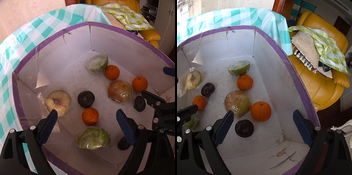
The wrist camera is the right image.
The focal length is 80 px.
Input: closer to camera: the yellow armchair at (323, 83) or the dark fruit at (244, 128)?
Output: The dark fruit.
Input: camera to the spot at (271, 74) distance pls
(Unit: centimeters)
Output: Around 18.5 cm.
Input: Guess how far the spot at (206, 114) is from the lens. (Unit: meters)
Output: Estimated at 0.156 m.
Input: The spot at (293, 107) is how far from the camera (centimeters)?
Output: Maybe 12.4 cm.
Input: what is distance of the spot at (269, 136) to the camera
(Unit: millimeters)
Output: The spot at (269, 136) sits about 162 mm away.
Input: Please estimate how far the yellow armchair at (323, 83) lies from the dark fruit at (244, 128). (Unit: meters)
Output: Around 0.772 m.
